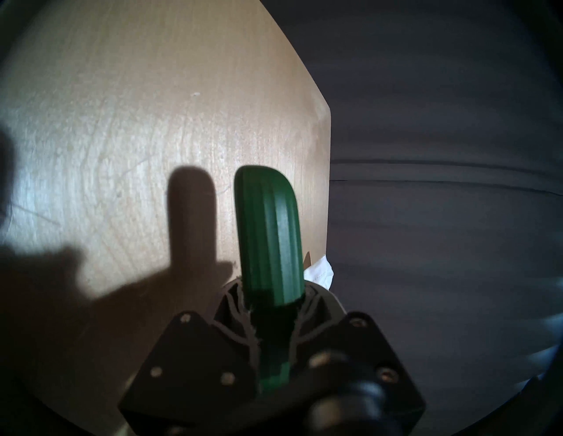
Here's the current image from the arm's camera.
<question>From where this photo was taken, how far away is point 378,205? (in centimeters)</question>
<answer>About 91.3 centimeters.</answer>
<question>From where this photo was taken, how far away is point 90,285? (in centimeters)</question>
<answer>About 5.9 centimeters.</answer>
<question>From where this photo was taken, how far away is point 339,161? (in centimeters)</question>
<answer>About 93.0 centimeters.</answer>
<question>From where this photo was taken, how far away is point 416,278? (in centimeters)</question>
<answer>About 89.6 centimeters.</answer>
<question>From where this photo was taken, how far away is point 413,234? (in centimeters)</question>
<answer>About 87.5 centimeters.</answer>
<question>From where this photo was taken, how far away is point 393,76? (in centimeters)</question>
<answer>About 78.5 centimeters.</answer>
